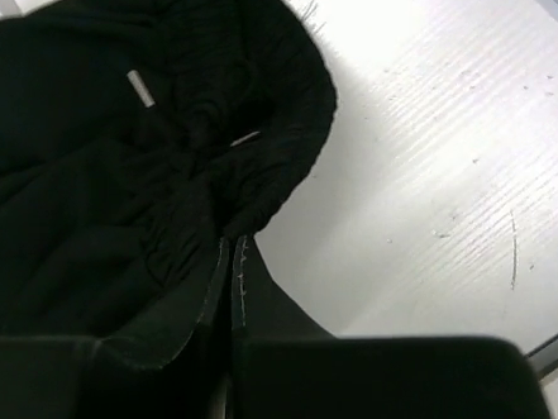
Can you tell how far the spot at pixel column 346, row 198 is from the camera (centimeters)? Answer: Approx. 29.5 centimeters
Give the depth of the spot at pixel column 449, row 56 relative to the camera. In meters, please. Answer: Approx. 0.264 meters
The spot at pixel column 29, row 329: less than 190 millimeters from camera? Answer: No
